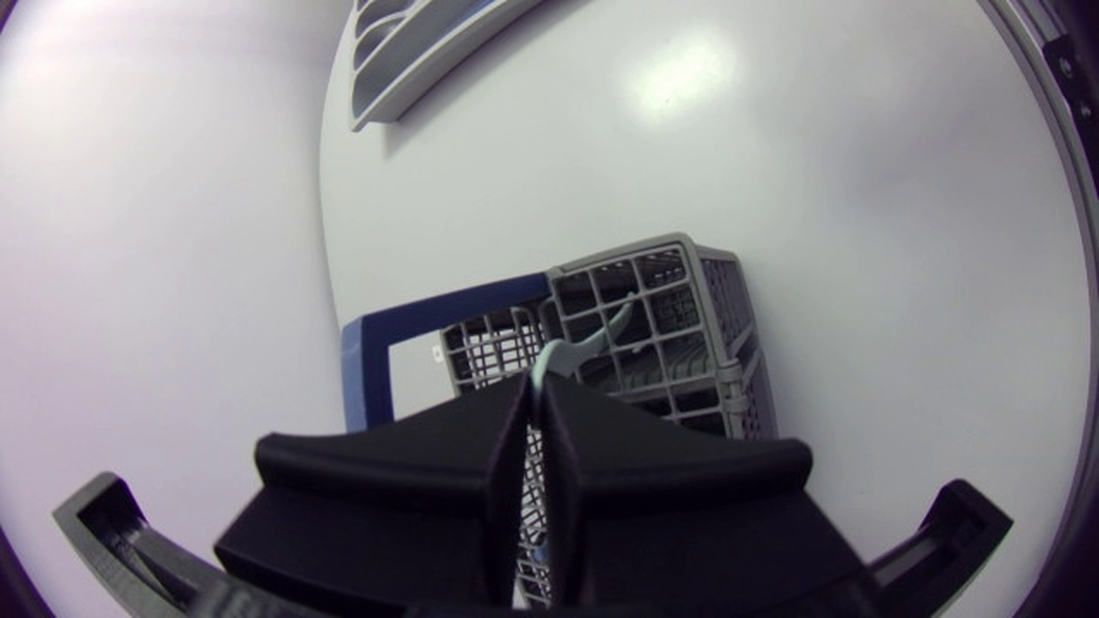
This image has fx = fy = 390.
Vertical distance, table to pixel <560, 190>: 0.0 cm
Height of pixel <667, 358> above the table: 11.7 cm
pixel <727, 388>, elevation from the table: 11.9 cm
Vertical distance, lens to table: 25.5 cm
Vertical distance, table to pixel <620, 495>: 22.1 cm
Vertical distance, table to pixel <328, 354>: 2.2 cm
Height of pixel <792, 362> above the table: 0.0 cm
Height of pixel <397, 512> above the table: 23.6 cm
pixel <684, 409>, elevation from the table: 11.7 cm
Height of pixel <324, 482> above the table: 24.2 cm
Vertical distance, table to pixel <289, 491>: 24.6 cm
